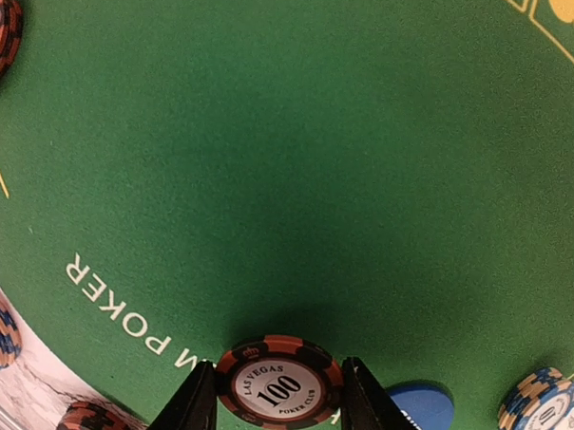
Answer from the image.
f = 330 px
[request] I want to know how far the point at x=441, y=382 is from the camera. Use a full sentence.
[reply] The distance between the lens and the point at x=441, y=382 is 4.3 inches.
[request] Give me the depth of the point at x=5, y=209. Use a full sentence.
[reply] From where the picture was taken, the point at x=5, y=209 is about 3.7 inches away.
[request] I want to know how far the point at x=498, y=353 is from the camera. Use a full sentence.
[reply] Looking through the camera, the point at x=498, y=353 is about 4.2 inches away.
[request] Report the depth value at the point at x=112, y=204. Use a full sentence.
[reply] The z-distance from the camera to the point at x=112, y=204 is 3.7 inches.
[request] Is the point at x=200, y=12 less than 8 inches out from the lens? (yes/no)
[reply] Yes.
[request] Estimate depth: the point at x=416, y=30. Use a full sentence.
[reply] From the viewpoint of this photo, the point at x=416, y=30 is 3.3 inches away.
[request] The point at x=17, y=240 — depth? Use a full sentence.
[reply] Relative to the camera, the point at x=17, y=240 sits at a depth of 3.8 inches.
